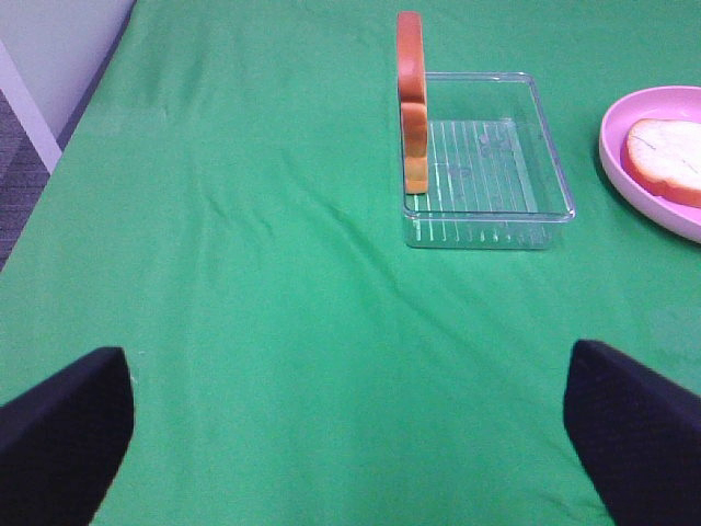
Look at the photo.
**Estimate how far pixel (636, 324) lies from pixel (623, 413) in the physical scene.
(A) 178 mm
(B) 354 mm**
(B)

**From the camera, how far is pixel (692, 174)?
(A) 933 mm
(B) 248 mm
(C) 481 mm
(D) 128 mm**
(C)

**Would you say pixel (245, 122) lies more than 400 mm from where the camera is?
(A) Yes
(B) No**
(A)

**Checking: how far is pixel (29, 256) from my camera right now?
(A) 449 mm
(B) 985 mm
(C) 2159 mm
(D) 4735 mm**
(A)

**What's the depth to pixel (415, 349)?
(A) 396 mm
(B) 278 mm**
(A)

